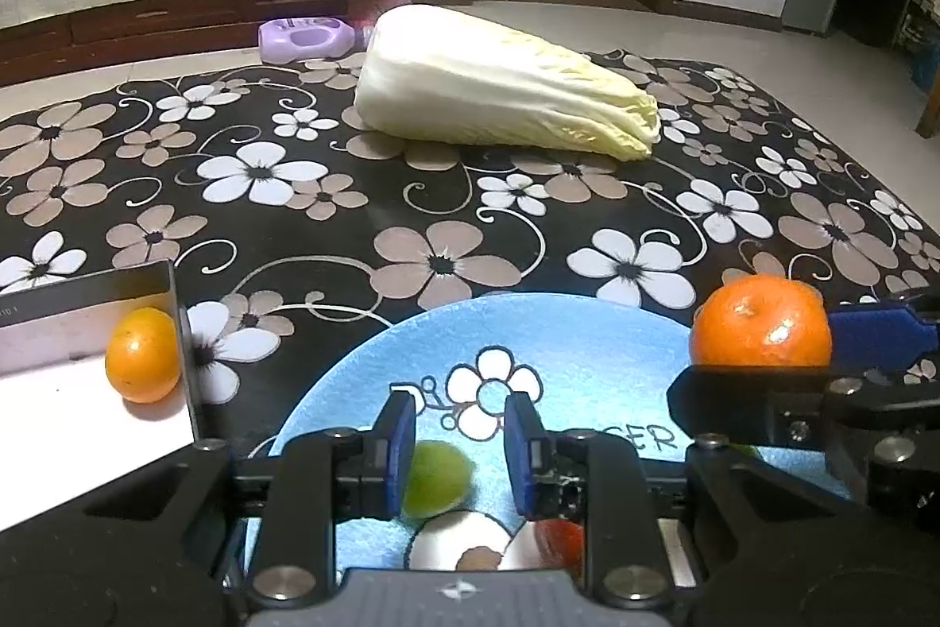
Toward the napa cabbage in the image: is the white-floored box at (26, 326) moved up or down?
up

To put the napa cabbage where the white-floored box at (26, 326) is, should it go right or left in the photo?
left

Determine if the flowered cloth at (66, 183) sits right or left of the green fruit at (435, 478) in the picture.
left

